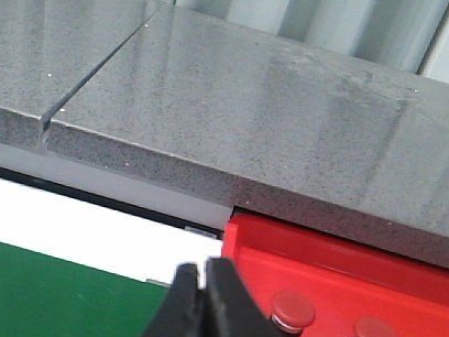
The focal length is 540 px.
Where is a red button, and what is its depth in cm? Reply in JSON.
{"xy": [293, 310], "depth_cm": 43.5}
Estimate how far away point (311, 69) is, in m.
0.969
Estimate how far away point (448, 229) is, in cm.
57.4
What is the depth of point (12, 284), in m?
0.400
